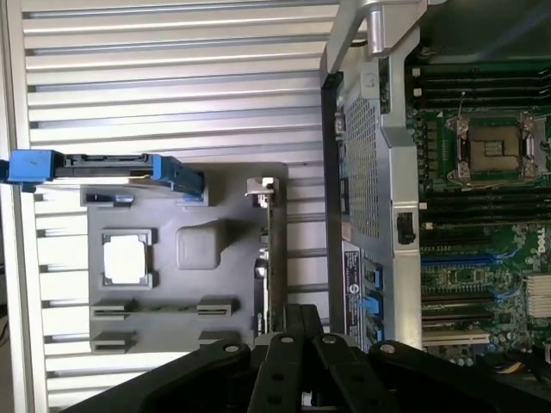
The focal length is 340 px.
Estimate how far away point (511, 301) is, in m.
0.358
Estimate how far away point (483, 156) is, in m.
0.354
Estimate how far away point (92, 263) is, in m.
0.368
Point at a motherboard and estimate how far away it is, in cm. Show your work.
Position in the image: (479, 118)
Endpoints: (479, 64), (479, 360)
Apparent size = 360 - 64 = 296 px
Real size ≈ 31.3 cm
Distance = focal length × real size / apparent size = 340 × 31.3 / 296 = 36.0 cm
